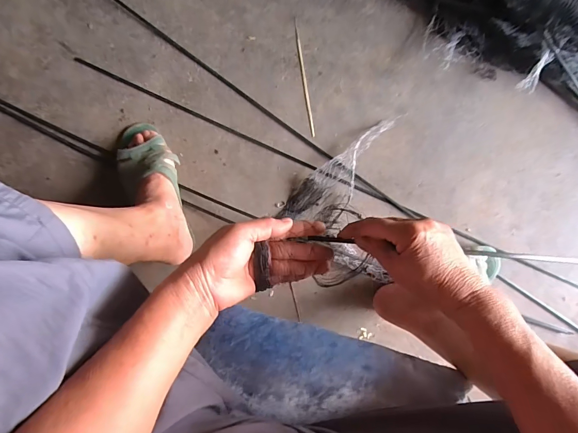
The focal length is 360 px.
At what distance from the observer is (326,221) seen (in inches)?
23.77

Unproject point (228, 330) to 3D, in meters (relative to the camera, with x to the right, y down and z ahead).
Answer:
(-0.074, 0.141, 0.440)

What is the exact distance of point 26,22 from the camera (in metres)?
0.567

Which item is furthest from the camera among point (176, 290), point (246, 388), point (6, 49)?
point (6, 49)

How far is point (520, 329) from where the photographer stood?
0.942ft

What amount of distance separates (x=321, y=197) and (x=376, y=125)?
0.159m

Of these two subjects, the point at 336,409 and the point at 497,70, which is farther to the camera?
the point at 497,70

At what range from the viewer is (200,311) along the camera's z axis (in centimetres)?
31.4

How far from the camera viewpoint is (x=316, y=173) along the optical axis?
23.43 inches

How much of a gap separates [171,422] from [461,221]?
0.547 m

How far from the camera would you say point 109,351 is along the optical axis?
26.9cm

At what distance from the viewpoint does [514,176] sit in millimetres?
638

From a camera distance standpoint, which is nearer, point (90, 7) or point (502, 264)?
point (90, 7)

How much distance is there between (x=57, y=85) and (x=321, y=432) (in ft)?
2.067

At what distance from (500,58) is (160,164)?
0.591 m

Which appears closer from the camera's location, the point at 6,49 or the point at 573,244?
the point at 6,49

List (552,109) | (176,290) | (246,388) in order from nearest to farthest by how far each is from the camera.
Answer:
(176,290) → (246,388) → (552,109)

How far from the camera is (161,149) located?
0.555 m

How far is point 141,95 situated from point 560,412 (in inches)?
25.38

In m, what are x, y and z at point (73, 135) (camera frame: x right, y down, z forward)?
(-0.350, -0.132, 0.575)

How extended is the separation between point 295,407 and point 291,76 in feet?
1.632

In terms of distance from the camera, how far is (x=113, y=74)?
57.7 cm

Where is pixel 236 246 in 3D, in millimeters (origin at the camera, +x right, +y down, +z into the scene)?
(-49, 27, 326)
